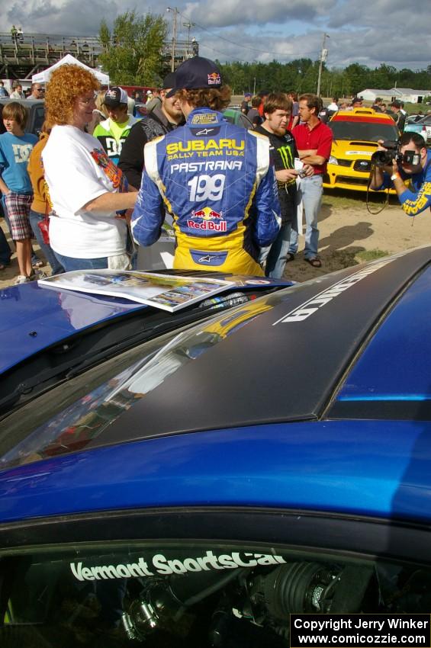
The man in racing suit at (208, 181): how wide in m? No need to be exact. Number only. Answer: 0.5
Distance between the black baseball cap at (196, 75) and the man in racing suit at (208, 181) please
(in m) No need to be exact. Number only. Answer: 0.4
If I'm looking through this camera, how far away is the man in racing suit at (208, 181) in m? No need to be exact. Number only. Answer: 2.9
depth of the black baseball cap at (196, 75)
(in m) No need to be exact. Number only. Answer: 2.9
